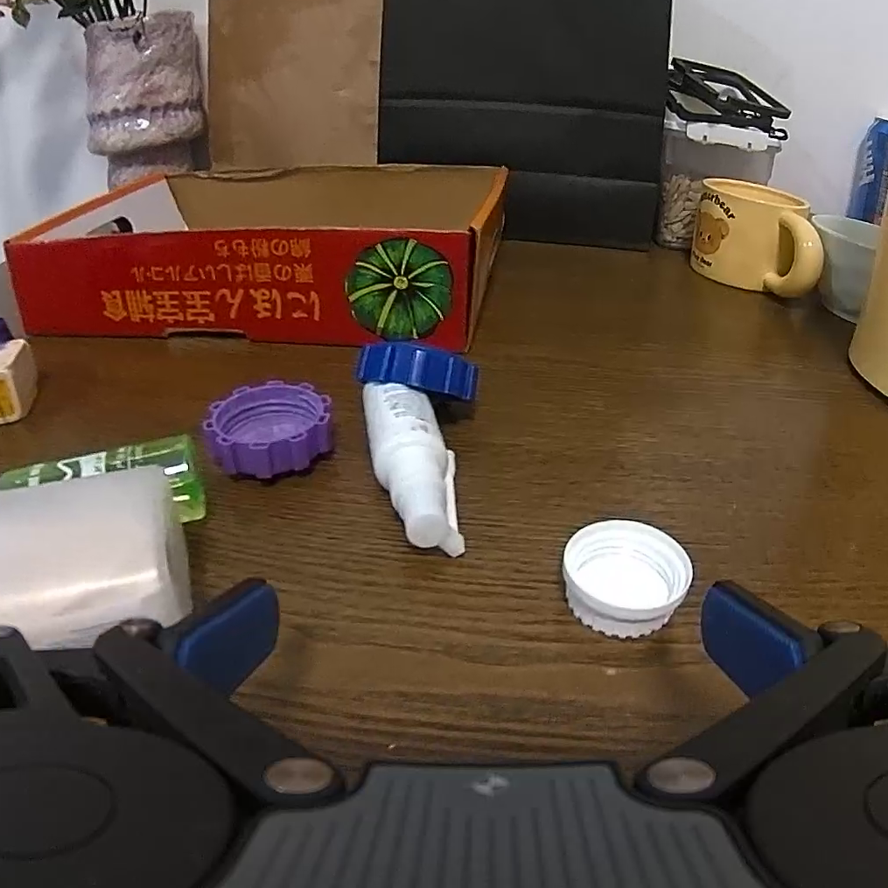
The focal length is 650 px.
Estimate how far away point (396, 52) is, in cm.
50.1
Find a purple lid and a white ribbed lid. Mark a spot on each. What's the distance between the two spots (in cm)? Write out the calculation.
Purple lid: at (270, 428), depth ≈ 26.1 cm
White ribbed lid: at (627, 579), depth ≈ 19.6 cm
Offset across the image ≈ 14.3 cm
Depth offset = 26.1 − 19.6 = 6.5 cm
Straight-line distance = √(offset across the image² + depth offset²) = √(14.3² + 6.5²) = 15.7 cm
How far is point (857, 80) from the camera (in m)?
0.551
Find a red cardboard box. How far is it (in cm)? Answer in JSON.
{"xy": [247, 286], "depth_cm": 34.4}
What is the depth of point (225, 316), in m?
0.357
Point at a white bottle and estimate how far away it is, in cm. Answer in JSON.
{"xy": [413, 452], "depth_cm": 23.2}
